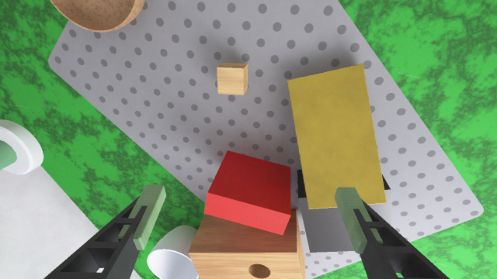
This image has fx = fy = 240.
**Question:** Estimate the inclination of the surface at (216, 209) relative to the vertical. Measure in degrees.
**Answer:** 90 deg

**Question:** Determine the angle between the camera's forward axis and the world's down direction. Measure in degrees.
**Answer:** 29 deg

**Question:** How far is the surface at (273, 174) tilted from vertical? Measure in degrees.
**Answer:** 0 deg

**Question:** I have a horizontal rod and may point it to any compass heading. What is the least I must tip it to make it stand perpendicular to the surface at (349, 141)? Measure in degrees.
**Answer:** 64 deg

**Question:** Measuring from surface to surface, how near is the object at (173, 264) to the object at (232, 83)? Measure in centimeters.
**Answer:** 24.2 cm

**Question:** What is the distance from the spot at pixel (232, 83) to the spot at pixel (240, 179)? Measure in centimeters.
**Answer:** 11.0 cm

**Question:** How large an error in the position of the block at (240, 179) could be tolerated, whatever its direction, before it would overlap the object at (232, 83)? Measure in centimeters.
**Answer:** 8.8 cm

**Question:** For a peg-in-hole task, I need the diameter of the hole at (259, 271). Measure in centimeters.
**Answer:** 3.0 cm

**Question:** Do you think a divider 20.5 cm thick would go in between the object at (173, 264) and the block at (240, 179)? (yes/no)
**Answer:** no

